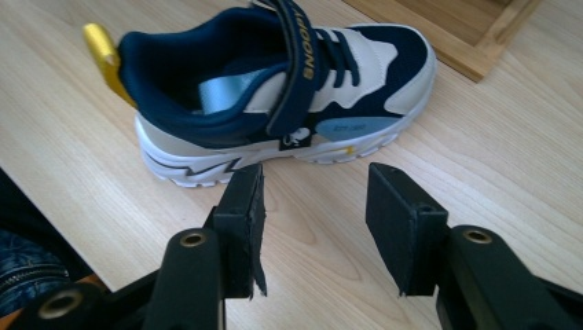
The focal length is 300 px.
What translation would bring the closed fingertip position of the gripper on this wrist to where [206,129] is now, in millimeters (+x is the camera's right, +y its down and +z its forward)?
(-54, -27, 47)

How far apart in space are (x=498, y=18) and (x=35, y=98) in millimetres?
408

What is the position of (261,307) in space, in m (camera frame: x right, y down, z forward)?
(-0.019, 0.095, 0.200)

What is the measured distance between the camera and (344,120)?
189mm

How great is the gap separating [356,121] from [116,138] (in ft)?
0.63

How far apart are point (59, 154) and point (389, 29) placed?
0.27 meters

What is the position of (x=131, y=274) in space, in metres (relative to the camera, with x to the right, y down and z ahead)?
(-0.112, 0.076, 0.209)

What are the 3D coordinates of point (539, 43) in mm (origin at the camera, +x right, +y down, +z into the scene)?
(216, -106, 257)

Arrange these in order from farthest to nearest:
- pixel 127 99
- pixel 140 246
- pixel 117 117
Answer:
pixel 117 117 → pixel 140 246 → pixel 127 99

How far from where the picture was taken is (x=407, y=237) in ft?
0.24

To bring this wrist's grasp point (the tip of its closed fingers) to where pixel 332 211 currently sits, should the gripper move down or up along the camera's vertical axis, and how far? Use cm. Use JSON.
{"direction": "down", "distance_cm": 2.5}

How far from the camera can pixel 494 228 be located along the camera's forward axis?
0.21 m

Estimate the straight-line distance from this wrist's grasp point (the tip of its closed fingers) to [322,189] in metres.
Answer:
0.11

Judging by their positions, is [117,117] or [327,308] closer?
[327,308]

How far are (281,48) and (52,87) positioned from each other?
0.701 feet

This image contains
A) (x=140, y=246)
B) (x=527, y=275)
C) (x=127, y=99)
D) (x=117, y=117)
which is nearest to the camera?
(x=527, y=275)

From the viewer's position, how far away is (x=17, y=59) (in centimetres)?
26.8

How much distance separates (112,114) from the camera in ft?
0.81

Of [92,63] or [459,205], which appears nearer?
[459,205]

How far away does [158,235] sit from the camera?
21.7cm

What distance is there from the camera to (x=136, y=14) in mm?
280

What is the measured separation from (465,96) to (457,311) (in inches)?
8.91

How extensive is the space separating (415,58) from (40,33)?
0.33 m

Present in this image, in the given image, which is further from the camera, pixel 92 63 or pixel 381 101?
pixel 92 63

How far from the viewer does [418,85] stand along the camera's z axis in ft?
0.67

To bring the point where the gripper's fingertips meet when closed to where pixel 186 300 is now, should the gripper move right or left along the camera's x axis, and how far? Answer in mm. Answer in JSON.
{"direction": "left", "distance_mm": 27}

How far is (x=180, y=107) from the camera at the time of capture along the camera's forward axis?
0.16 meters
